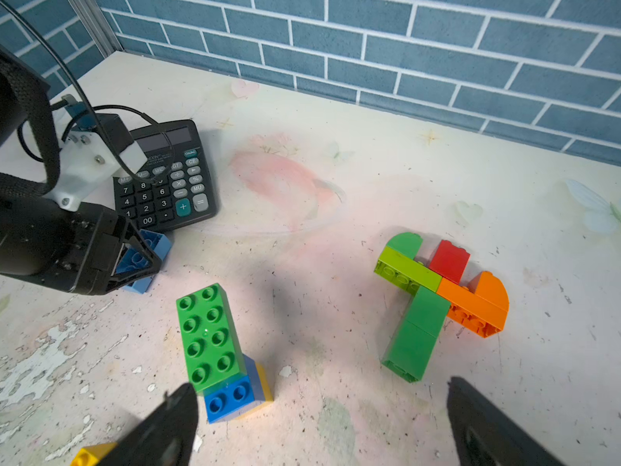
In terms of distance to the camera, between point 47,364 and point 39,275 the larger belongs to point 47,364.
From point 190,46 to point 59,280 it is five hundred twenty-four millimetres.
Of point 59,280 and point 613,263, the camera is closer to point 59,280.
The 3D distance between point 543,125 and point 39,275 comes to six hundred thirty-one millimetres.
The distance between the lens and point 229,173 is three hundred ninety-five millimetres.
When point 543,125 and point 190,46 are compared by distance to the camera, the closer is point 543,125.
